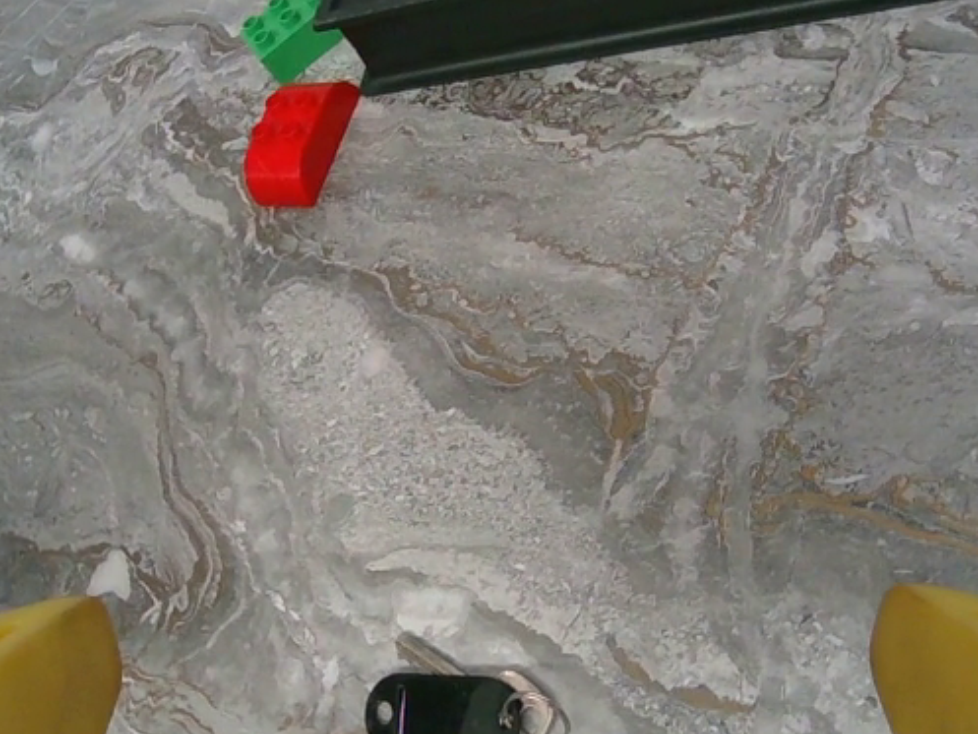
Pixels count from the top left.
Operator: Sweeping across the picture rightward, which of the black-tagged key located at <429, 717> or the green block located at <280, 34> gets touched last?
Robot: the black-tagged key
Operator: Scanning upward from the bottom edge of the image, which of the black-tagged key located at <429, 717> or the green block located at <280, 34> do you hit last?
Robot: the green block
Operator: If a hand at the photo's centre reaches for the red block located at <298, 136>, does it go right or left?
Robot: left
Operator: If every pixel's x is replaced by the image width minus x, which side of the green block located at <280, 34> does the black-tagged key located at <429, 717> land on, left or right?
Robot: left
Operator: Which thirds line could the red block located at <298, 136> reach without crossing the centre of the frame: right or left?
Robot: left
